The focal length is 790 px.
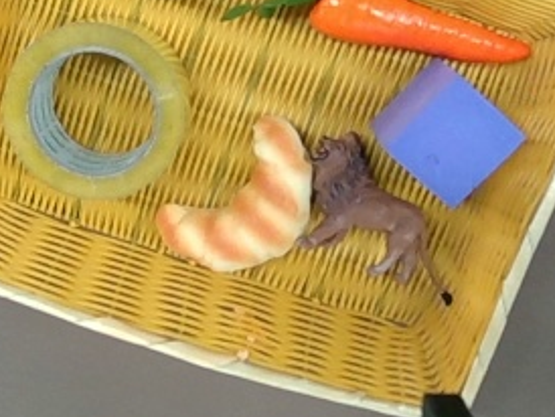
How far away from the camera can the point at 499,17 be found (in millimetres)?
486

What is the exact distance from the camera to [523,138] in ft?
1.52

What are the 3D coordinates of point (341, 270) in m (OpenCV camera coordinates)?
(0.044, 0.042, 0.553)

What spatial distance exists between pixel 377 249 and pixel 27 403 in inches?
11.26

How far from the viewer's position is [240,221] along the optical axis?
512 mm

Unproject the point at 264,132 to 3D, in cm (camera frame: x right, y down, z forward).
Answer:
(-0.9, -5.0, 50.7)

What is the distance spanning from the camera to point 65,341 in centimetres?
58.0

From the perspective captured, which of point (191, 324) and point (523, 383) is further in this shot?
point (523, 383)

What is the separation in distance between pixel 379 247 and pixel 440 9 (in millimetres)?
166

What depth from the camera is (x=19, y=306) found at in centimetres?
57.2

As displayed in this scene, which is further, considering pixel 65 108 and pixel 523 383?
pixel 523 383

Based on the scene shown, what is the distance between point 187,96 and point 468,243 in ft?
0.69

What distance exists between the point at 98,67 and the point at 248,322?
0.20 meters

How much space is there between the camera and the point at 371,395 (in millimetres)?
517

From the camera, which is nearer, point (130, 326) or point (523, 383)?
point (130, 326)

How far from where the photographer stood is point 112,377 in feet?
1.93

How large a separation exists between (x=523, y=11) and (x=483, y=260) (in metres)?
0.16

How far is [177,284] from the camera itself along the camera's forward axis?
542 millimetres

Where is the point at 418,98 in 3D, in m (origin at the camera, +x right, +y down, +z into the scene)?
(0.086, -0.068, 0.478)

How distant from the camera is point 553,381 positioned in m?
0.58

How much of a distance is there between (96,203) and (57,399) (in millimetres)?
160
